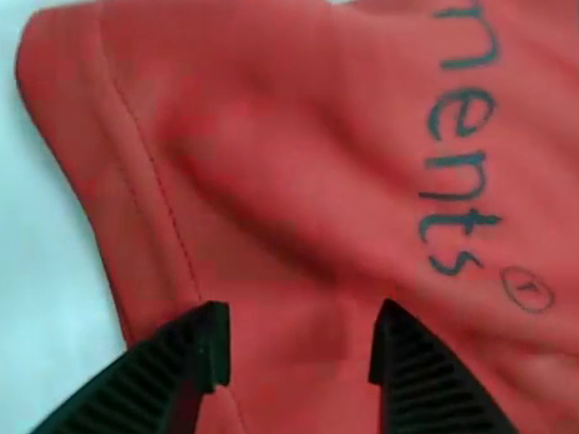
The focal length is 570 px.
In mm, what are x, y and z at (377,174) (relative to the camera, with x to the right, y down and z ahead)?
(19, -9, 129)

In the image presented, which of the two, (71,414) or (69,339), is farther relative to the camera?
(69,339)

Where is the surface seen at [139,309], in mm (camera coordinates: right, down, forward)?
(-35, 22, 130)

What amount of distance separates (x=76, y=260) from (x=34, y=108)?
38mm

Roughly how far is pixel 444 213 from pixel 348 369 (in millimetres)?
45

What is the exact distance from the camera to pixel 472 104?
129 mm

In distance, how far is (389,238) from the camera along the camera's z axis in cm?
12.9

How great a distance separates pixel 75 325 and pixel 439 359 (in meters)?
0.088

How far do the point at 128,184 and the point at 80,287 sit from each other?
33 mm

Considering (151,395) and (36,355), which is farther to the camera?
(36,355)

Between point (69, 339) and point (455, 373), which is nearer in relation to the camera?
point (455, 373)

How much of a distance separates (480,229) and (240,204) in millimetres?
57

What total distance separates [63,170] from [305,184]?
52 mm

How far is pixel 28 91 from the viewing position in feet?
0.381

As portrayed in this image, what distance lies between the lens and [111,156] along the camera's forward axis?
11.9 cm

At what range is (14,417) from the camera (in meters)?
0.149

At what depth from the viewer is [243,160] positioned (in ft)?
0.393

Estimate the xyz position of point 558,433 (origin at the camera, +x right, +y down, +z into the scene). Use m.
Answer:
(0.070, 0.056, 0.153)

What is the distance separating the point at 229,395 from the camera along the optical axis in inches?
5.52

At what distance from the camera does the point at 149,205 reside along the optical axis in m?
0.122

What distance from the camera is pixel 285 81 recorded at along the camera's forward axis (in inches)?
4.70
